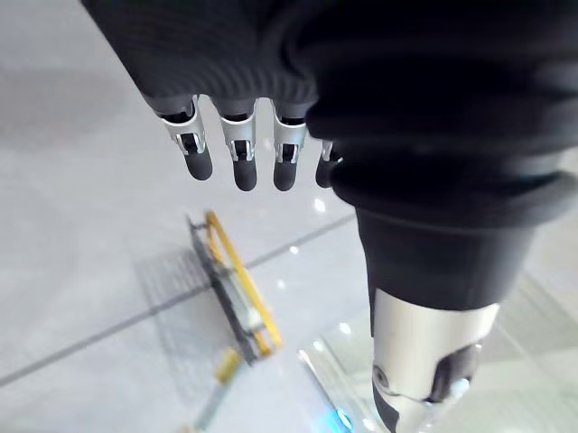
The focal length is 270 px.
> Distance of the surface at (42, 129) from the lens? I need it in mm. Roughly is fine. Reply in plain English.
Close to 615 millimetres.
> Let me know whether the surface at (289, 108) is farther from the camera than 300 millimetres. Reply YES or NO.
NO
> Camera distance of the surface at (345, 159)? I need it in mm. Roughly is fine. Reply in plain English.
Roughly 66 millimetres.
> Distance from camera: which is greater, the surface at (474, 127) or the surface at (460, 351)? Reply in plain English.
Farther: the surface at (460, 351)
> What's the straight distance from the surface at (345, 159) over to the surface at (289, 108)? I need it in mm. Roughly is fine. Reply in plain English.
Somewhere around 110 millimetres.
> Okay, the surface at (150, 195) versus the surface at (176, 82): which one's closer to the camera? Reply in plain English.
It's the surface at (176, 82).
